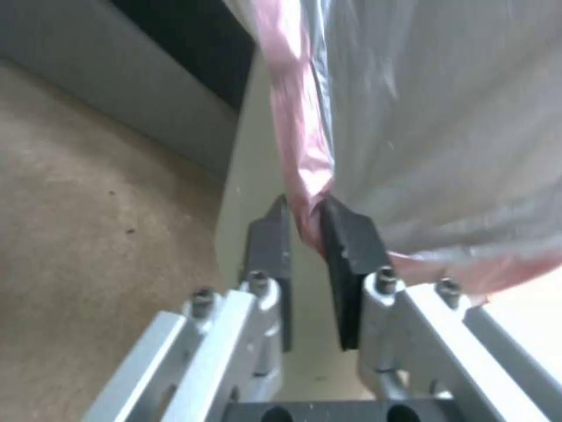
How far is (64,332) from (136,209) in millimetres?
235

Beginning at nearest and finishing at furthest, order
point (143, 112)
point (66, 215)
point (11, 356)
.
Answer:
1. point (11, 356)
2. point (66, 215)
3. point (143, 112)

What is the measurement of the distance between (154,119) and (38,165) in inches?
10.24

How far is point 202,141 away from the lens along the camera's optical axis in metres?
0.787

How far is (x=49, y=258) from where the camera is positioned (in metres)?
0.462

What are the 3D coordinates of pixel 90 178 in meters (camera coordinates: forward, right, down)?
(0.573, -0.390, -0.048)

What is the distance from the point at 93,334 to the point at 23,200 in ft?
0.681

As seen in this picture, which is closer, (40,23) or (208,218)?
(40,23)

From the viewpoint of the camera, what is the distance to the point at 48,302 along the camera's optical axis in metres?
0.436

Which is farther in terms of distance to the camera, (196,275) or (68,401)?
(196,275)

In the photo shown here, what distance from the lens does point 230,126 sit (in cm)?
77.6

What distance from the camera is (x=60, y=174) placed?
1.752 feet

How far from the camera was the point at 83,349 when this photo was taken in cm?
43.9

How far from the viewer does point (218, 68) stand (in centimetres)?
66.8

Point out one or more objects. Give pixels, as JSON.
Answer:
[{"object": "bin", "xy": [245, 169]}]

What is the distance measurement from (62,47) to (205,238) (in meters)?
0.421

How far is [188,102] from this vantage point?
705 mm

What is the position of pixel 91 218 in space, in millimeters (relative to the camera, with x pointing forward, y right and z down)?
(538, -365, 13)
